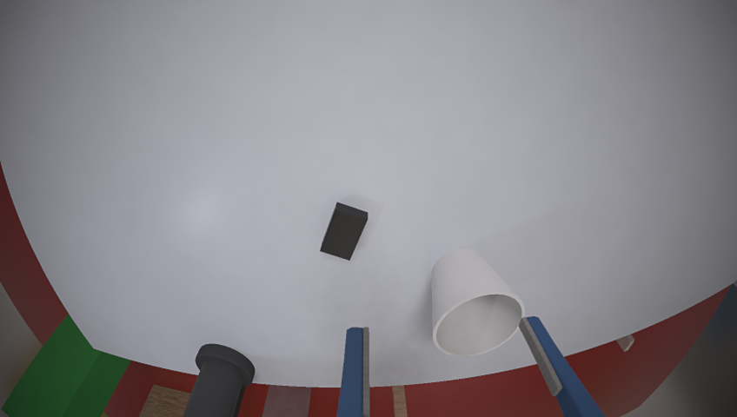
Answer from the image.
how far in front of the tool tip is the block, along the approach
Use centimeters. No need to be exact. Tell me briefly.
Still 15cm.
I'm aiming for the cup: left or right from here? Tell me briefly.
Right.
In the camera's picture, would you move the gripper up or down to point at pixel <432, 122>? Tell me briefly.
Up, in the image.
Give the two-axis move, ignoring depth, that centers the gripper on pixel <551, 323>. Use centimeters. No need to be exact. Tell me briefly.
22cm to the right and 20cm down in the gripper frame.
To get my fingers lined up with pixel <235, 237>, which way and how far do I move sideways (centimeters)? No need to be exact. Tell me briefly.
Roughly 16cm to the left for pixel <235, 237>.
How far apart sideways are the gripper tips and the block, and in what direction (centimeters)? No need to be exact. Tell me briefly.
5cm to the left, roughly.
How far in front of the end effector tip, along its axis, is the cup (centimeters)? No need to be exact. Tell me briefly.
13cm more.
